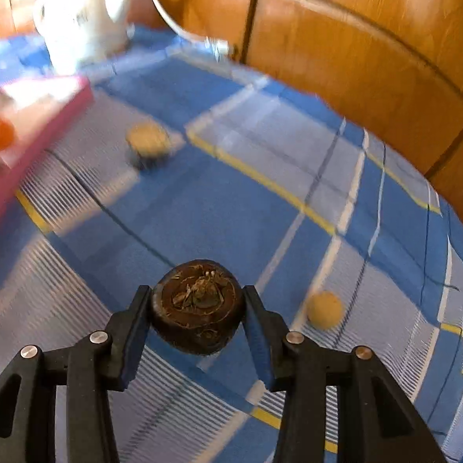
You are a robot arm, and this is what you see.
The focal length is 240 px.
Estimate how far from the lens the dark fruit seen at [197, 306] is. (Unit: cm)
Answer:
Approximately 9.7 cm.
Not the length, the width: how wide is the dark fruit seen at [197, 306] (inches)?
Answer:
The dark fruit seen at [197, 306]: about 1.7 in.
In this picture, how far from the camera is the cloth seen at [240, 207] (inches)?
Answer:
It's roughly 7.5 in from the lens.
